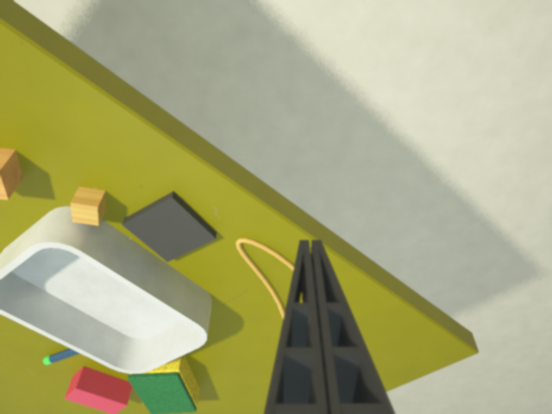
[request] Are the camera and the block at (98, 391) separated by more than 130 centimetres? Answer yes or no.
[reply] No.
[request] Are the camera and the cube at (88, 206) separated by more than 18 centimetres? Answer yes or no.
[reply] Yes.
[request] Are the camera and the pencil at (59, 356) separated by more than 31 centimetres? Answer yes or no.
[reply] Yes.
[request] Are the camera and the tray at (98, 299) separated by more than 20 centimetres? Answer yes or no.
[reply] Yes.
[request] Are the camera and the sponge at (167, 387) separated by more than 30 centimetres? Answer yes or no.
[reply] Yes.
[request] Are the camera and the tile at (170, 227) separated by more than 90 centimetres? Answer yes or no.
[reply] No.
